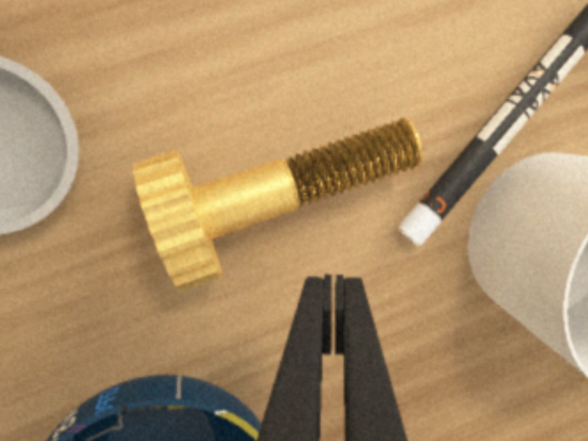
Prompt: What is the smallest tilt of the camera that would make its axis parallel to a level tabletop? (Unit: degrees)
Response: 74

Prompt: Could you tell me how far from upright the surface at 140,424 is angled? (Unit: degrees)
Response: 90

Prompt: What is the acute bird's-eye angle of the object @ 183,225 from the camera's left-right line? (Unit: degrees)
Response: 18

